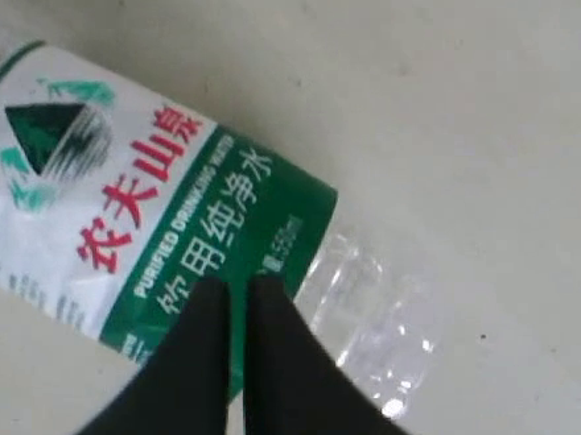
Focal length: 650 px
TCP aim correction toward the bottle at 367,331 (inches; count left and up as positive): -2, -2
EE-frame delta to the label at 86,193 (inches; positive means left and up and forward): 2, 0, 2
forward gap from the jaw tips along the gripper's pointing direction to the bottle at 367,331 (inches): 3
